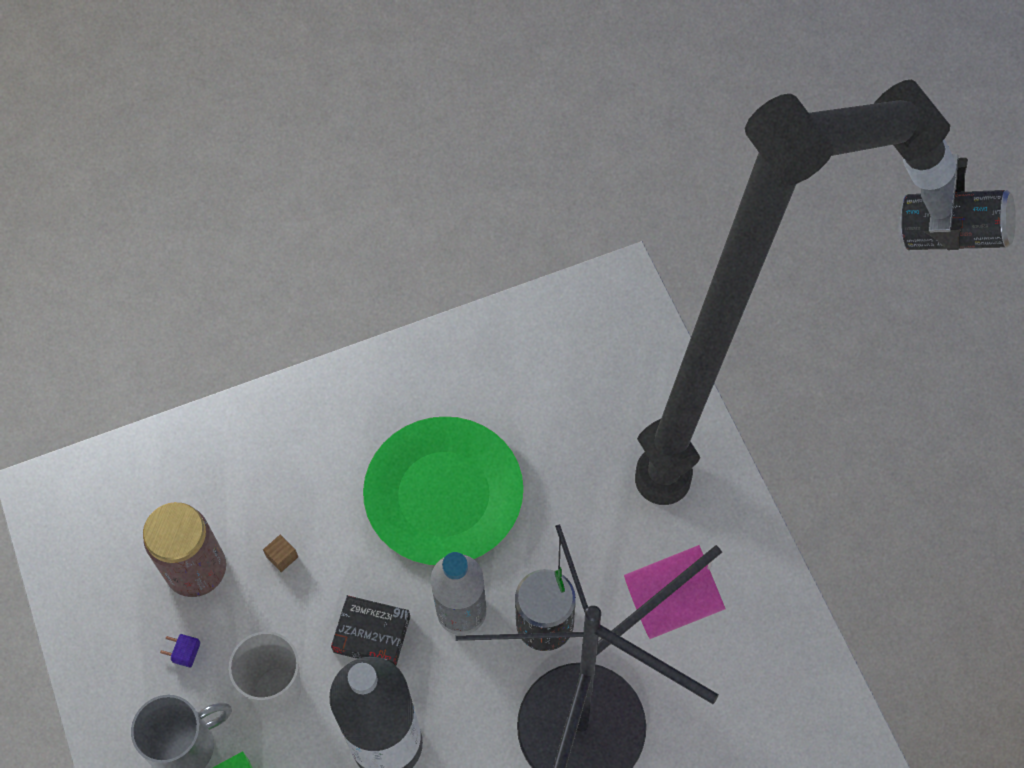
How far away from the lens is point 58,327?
312.7cm

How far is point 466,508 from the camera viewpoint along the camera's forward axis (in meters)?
2.079

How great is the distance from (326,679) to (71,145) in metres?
1.736

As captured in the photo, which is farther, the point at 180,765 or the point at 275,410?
the point at 275,410

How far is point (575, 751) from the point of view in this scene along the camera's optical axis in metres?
1.928

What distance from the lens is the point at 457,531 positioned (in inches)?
81.29

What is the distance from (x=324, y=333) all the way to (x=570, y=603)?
1332 mm

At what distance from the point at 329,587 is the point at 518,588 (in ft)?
0.890

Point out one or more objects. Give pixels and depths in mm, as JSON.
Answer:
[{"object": "cup", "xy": [266, 671], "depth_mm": 1985}, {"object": "plate", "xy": [443, 489], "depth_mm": 2091}]

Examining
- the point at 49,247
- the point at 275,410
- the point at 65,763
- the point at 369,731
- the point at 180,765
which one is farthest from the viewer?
the point at 49,247

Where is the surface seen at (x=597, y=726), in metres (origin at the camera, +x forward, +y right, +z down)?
(1.941, 0.105, 0.422)

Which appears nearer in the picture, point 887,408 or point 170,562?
point 170,562

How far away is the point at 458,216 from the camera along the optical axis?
10.581 ft

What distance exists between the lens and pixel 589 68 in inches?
133.14

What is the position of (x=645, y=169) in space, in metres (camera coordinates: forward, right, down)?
(3.268, 0.277, -0.445)

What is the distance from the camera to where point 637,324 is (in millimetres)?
2199

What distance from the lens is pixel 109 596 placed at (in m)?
2.038

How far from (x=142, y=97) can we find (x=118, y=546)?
1563 mm
